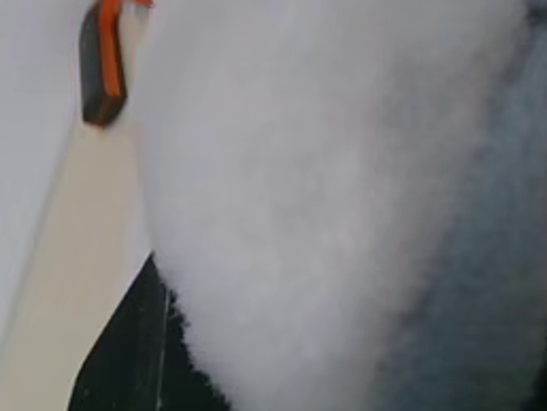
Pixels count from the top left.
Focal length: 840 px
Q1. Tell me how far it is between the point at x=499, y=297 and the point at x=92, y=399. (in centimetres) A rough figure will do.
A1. ~3 centimeters

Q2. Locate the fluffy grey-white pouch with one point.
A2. x=369, y=190

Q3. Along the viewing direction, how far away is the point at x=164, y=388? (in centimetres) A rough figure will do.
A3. I'd estimate 6 centimeters.

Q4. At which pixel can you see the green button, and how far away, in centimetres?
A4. I'd need a view that shows the green button, and this one doesn't.

